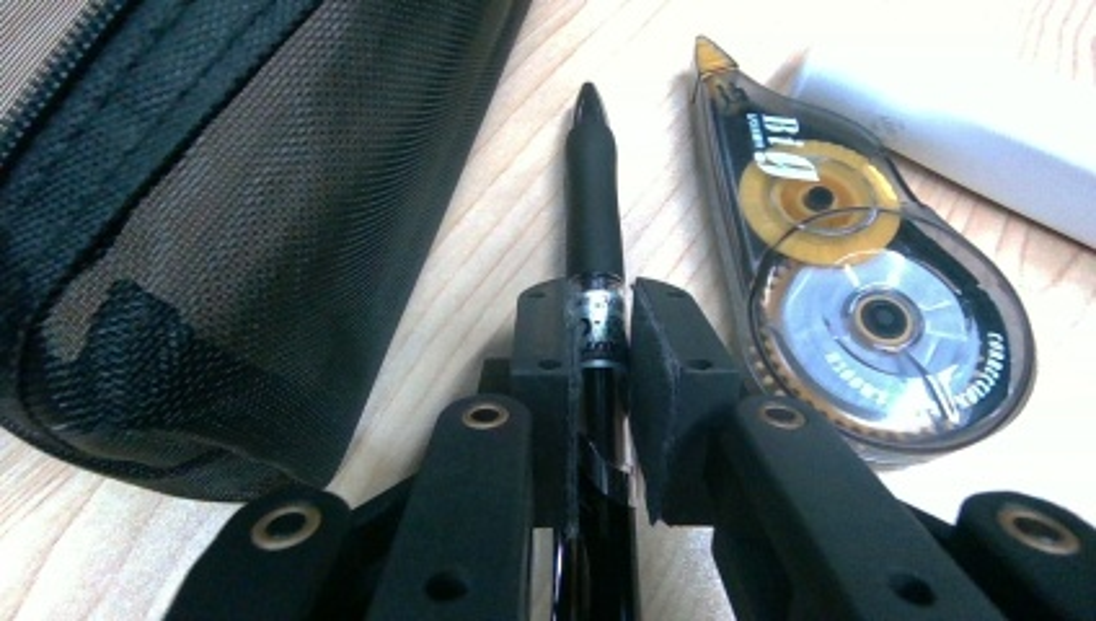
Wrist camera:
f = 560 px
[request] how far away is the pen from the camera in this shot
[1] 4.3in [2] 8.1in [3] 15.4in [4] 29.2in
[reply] 1
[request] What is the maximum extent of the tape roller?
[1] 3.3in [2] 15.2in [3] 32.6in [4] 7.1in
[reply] 1
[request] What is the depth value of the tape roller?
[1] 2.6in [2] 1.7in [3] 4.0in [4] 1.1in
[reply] 3
